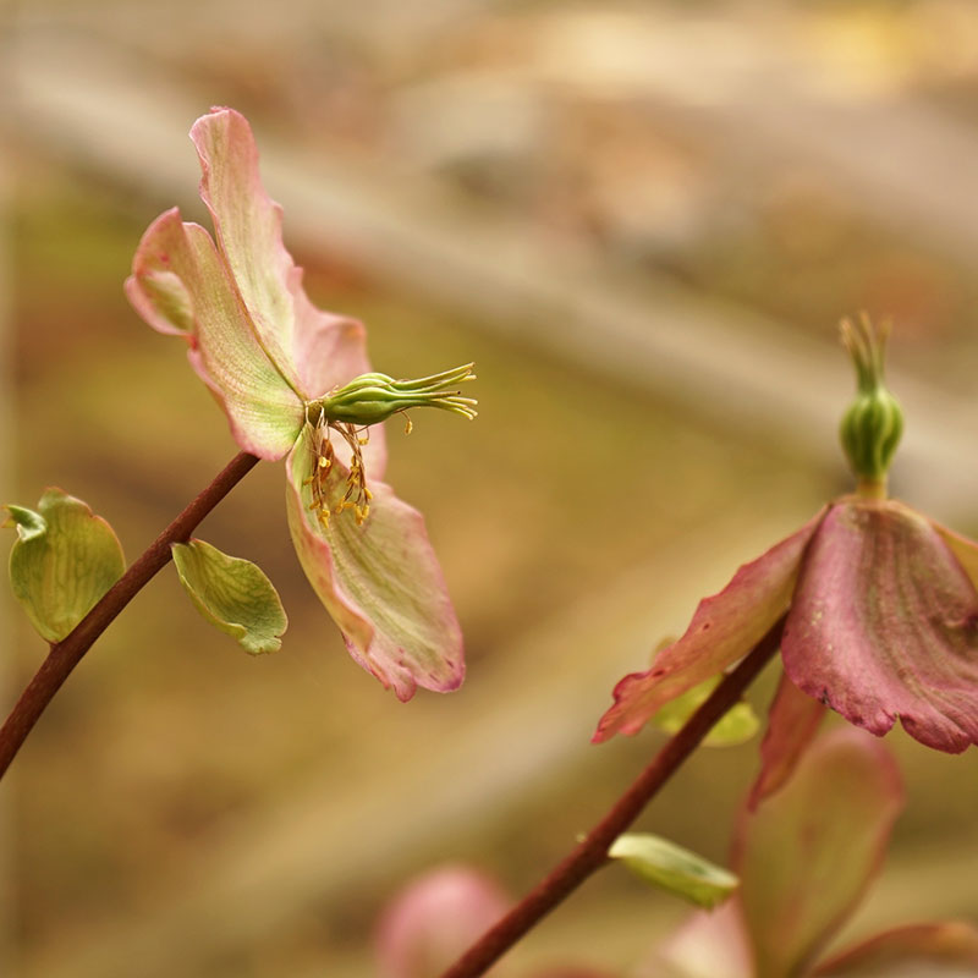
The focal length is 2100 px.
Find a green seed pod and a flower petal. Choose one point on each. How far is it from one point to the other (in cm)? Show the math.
Green seed pod: at (393, 397), depth ≈ 22.4 cm
Flower petal: at (269, 263), depth ≈ 23.6 cm
Difference across the image ≈ 2.1 cm
Depth difference = 23.6 - 22.4 = 1.2 cm
Distance = √(difference across the image² + depth difference²) = √(2.1² + 1.2²) = 2.4 cm
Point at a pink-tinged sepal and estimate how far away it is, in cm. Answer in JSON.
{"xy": [374, 573], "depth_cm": 23.8}
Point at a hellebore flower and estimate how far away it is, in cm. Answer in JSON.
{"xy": [307, 412], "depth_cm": 23.3}
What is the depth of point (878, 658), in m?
0.232
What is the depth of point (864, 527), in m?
0.240
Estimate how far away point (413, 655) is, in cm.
23.0
